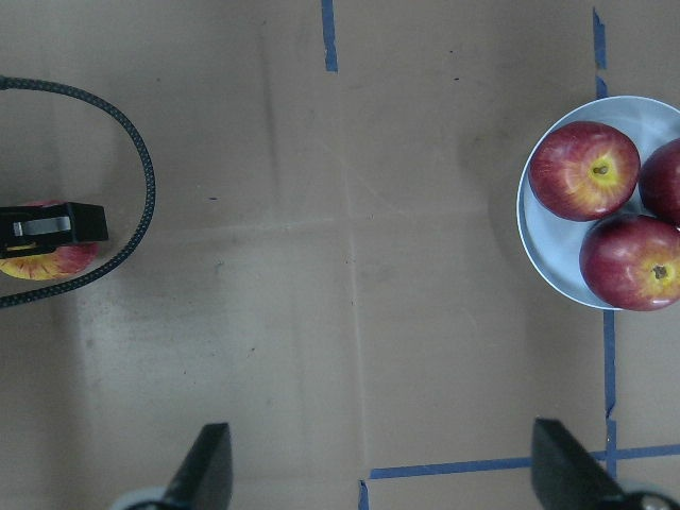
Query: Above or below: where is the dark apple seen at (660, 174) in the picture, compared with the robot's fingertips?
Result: Above.
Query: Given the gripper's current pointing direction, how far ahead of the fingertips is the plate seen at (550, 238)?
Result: 27.2 centimeters.
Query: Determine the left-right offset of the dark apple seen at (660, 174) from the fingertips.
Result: Right by 23.9 centimeters.
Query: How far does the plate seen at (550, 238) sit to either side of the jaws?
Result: Right by 16.8 centimeters.
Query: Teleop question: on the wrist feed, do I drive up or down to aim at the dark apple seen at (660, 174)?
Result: Up.
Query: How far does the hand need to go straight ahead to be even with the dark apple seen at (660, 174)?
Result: 23.7 centimeters.
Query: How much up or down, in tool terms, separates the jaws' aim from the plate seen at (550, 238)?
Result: Up by 4.8 centimeters.
